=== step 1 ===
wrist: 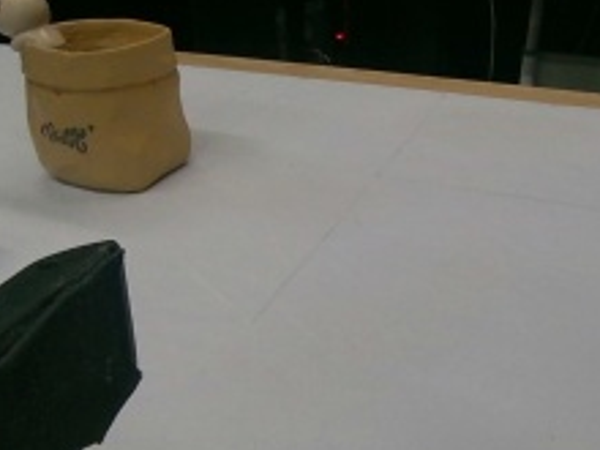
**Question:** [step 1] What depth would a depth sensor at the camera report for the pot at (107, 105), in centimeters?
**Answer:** 31.1

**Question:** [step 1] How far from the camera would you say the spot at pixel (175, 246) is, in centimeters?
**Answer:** 28.6

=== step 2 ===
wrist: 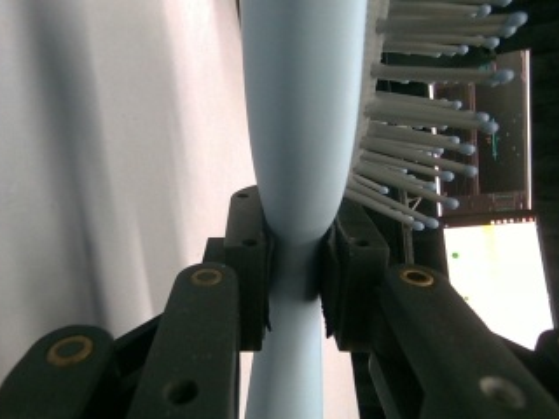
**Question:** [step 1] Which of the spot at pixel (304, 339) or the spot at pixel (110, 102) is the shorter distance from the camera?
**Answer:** spot at pixel (304, 339)

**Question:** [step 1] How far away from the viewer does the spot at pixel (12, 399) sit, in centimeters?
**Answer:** 6.6

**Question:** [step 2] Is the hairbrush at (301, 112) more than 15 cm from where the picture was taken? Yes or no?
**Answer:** No.

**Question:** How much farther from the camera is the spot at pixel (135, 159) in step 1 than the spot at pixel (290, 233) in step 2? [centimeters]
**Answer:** 24.1

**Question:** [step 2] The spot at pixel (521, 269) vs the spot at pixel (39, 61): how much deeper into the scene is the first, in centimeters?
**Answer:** 148.2

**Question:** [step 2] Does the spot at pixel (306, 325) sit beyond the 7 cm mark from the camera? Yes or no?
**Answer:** Yes.

